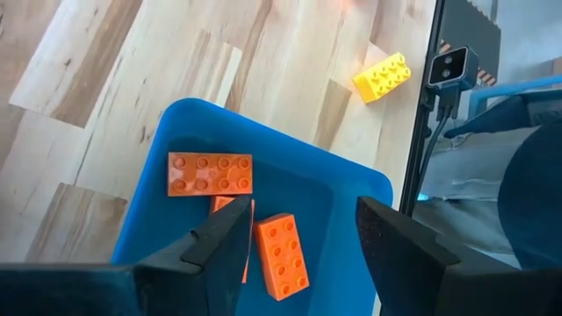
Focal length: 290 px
**How long is the orange two-by-four brick at column 285, row 276, measured along its longest visible side in m? Just the number.**
0.065

**What is the depth value of the orange two-by-four brick at column 285, row 276 in m? Just the number.**
0.233

**How broad is the orange two-by-four brick at column 285, row 276 in m? Just the number.**
0.034

